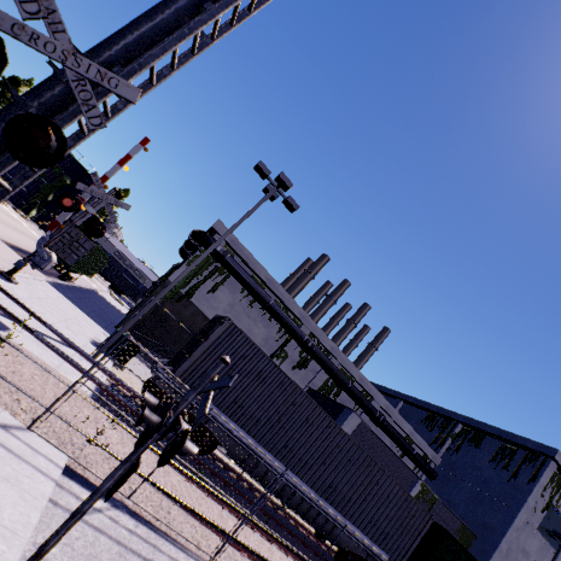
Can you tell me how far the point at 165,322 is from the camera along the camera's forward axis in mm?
29339

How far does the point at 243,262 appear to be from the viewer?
31.4m

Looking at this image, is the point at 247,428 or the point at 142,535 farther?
the point at 247,428

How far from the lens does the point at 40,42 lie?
5.81 meters

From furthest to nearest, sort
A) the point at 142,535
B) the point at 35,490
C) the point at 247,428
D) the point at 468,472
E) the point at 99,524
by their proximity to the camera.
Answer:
the point at 468,472 → the point at 247,428 → the point at 142,535 → the point at 99,524 → the point at 35,490

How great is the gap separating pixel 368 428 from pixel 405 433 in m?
12.6

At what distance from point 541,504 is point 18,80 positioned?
293 feet

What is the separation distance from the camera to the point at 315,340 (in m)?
32.7

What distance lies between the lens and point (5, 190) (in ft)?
21.0

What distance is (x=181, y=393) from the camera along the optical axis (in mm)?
12075

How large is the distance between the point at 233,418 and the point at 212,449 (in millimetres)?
1221

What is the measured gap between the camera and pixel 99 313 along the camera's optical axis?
28.3 meters

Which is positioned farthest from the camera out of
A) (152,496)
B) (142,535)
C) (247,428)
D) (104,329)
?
(104,329)

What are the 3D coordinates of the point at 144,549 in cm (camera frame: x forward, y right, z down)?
(601, -218, 435)

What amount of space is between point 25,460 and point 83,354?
849cm

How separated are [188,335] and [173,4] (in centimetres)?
2513

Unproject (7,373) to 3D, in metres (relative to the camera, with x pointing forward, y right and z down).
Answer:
(7.61, -5.06, 1.80)

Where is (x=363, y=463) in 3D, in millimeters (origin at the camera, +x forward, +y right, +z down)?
(14131, 3262, 7195)

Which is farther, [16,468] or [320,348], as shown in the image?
[320,348]

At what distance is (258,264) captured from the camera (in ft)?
101

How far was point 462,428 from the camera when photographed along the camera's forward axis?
36884 mm

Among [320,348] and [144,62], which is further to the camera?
[320,348]

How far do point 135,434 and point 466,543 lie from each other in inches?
1198
